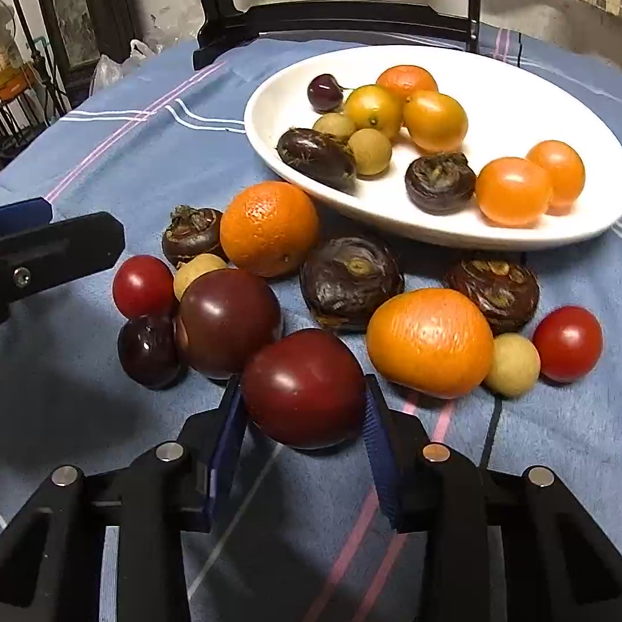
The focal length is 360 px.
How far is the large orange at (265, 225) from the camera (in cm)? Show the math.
True size ≈ 4.0 cm
Opposite edges: (230, 202), (308, 254)
Size in the image = √((308 - 230)² + (254 - 202)²) = 94 px
Distance from the camera = focal length × true size / size in the image = 360 × 4.0 / 94 = 15.3 cm
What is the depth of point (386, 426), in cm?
8.8
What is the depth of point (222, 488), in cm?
7.4
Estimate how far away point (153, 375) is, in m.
0.127
